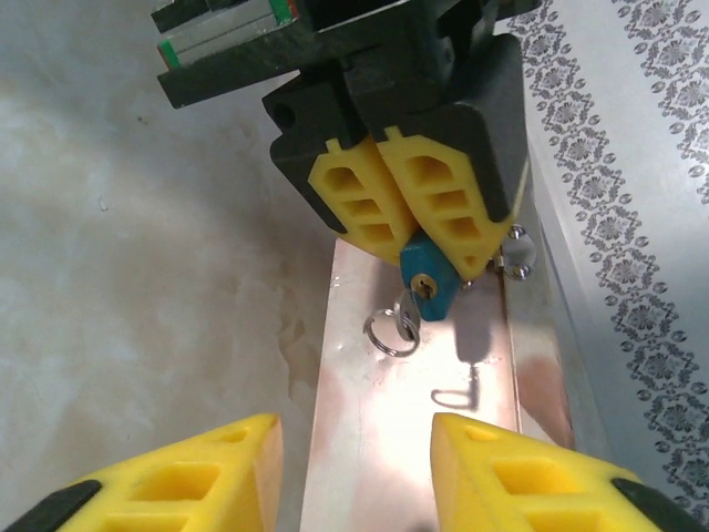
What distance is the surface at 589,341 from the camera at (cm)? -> 56.9
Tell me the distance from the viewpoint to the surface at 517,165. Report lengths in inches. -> 4.6
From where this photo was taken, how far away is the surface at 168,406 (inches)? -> 7.6
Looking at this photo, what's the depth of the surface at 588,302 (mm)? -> 575
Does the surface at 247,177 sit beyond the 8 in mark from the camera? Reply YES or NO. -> YES
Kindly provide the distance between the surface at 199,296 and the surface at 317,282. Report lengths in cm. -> 8.0
